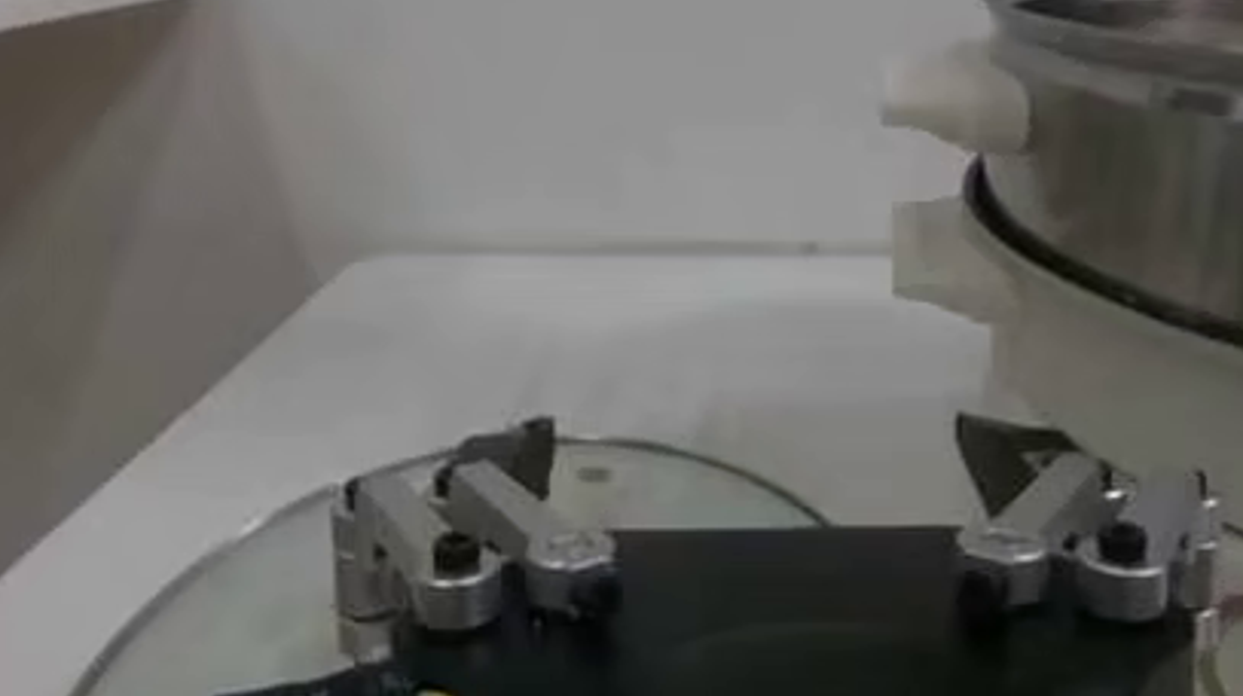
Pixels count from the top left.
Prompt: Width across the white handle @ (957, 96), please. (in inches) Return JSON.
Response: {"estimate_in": 1.7}

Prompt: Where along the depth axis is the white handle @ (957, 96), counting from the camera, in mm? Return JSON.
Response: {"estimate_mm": 314}

